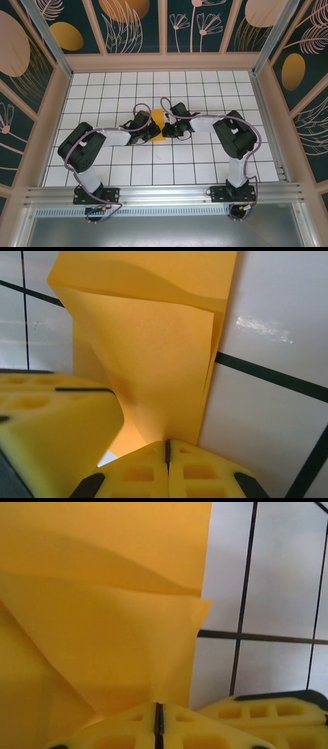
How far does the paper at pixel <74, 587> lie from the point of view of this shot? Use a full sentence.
The distance between the camera and the paper at pixel <74, 587> comes out to 8.5cm.

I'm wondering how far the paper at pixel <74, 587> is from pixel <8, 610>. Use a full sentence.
Going straight from pixel <8, 610> to the paper at pixel <74, 587> covers 2.0cm.

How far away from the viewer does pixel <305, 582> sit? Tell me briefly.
The z-distance from the camera to pixel <305, 582> is 19.6cm.

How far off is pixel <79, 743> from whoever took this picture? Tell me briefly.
The distance from the camera to pixel <79, 743> is 6.5cm.

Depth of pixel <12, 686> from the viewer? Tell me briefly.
The depth of pixel <12, 686> is 7.9cm.

